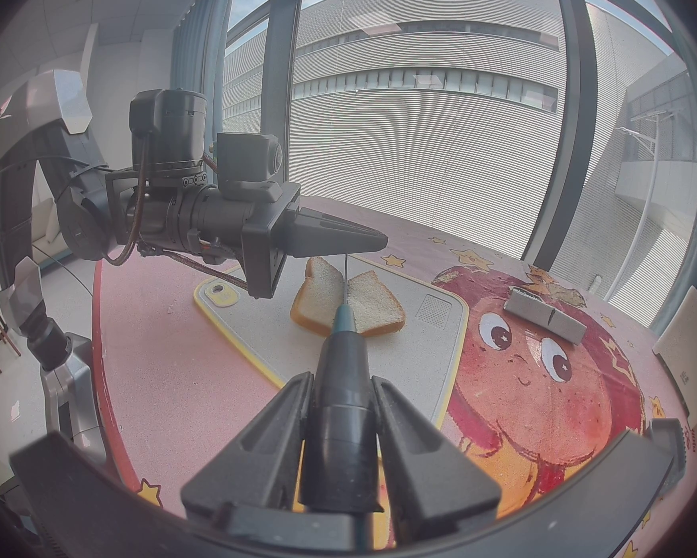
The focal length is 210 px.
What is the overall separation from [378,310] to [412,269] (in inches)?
5.25

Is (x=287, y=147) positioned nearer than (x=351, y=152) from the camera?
No

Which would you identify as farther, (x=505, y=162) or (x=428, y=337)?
(x=505, y=162)

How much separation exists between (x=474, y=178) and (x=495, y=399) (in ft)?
2.546

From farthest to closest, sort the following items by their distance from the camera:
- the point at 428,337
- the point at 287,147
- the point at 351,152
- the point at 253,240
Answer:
the point at 287,147 → the point at 351,152 → the point at 428,337 → the point at 253,240

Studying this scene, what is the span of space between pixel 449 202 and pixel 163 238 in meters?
0.865

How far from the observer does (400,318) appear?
18.0 centimetres

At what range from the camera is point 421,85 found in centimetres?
59.8

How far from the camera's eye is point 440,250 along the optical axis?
0.367m

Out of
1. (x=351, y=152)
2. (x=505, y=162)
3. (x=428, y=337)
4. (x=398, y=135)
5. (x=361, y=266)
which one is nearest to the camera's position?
(x=428, y=337)

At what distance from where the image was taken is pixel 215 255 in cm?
13.8

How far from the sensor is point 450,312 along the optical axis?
0.214m

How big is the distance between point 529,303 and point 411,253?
0.191 meters

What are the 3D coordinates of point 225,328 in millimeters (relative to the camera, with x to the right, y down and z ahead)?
(-109, 45, 166)

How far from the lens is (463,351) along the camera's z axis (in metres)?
0.173

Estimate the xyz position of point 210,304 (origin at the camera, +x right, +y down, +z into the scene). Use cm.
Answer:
(-14.0, 2.8, 18.6)

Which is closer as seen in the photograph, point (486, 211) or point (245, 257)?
point (245, 257)

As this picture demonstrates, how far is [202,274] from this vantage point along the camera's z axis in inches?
9.08

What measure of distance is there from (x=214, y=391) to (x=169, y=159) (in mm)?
165

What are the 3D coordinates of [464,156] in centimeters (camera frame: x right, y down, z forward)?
(43.2, -44.6, 63.4)

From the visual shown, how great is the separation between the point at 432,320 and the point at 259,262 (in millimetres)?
171

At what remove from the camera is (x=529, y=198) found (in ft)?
1.839

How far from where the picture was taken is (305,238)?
0.481ft
